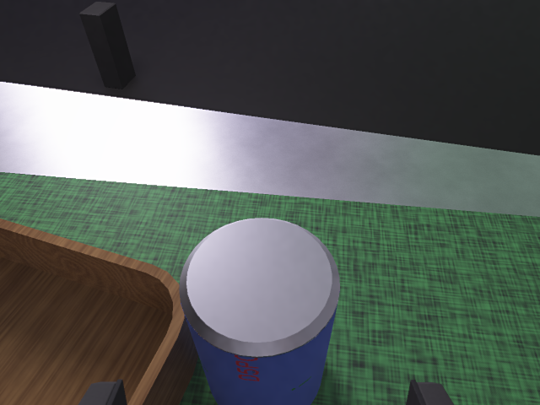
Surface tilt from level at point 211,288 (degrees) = 0°
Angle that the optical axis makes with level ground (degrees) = 46°
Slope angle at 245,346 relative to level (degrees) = 44°
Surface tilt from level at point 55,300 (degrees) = 0°
